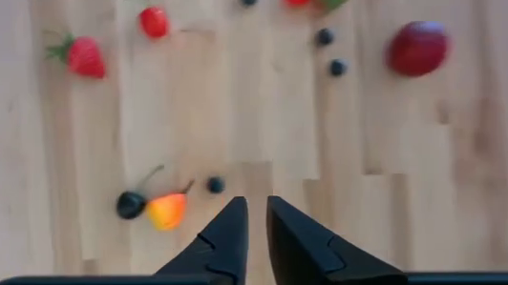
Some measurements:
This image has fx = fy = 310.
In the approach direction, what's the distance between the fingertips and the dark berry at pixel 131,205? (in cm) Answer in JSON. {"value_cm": 14}
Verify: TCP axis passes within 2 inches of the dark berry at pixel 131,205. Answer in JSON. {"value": false}
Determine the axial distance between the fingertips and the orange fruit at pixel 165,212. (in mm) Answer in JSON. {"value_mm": 132}
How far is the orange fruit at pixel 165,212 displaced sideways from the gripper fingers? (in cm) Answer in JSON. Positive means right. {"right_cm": -7}
